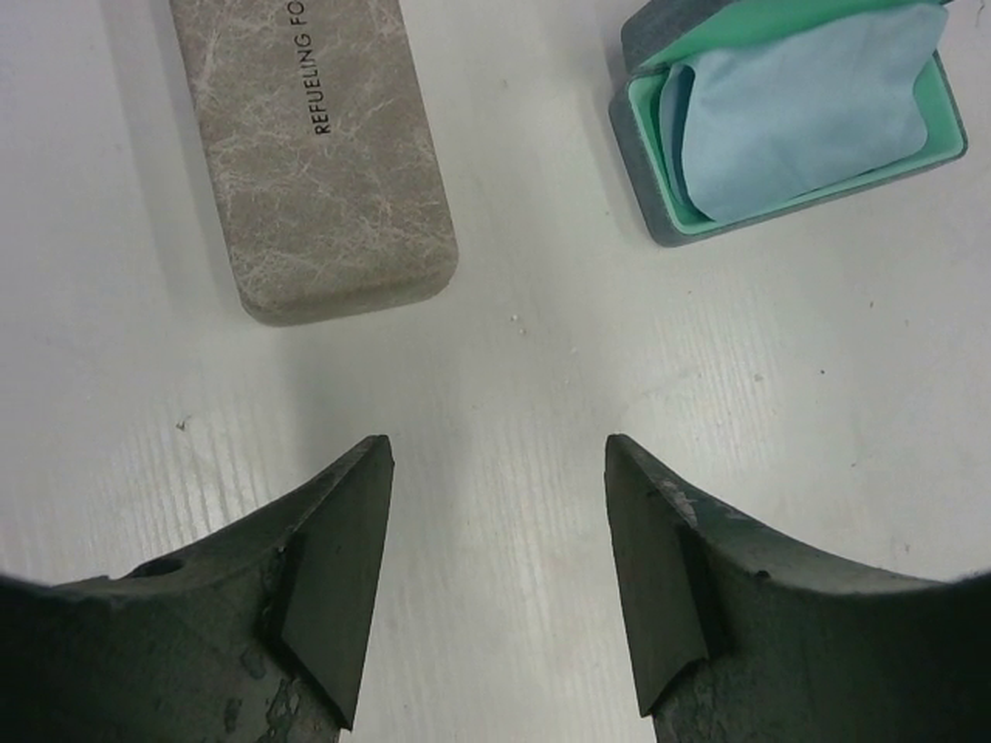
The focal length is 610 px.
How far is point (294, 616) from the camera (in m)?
0.079
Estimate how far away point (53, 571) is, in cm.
17.7
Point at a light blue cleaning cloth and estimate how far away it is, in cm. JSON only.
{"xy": [771, 123], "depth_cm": 24.7}
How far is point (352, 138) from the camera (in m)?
0.178
